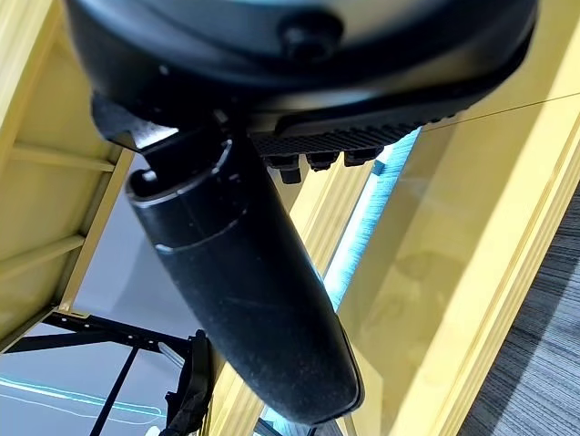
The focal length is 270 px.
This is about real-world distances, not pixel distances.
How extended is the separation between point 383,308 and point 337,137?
706 millimetres

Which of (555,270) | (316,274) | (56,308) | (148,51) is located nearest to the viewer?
(148,51)

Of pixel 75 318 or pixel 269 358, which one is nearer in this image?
pixel 269 358

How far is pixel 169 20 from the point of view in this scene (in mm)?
44

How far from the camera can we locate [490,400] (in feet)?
1.90

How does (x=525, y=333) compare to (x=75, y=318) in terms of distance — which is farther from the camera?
(x=75, y=318)

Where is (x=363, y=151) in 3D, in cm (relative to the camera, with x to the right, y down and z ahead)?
(2.7, -2.4, 10.2)

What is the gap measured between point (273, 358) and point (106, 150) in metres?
0.72

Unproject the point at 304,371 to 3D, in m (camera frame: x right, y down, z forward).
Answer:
(0.004, 0.037, 0.065)

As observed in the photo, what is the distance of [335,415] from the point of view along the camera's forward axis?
0.240ft

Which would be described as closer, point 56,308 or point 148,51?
point 148,51

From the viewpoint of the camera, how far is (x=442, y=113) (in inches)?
2.60

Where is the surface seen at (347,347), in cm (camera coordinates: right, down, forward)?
(1.6, 3.5, 7.4)

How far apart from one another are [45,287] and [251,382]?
2.730ft

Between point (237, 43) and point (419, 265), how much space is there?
69.7 cm

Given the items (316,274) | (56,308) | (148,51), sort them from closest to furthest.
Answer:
(148,51) < (316,274) < (56,308)

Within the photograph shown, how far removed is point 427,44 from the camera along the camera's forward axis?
0.05 meters

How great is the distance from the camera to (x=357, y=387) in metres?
0.07

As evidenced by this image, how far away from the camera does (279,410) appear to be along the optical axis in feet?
0.23

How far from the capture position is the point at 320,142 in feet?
0.28

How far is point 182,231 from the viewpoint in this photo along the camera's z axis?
0.05 m

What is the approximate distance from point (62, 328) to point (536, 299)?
3.835 ft
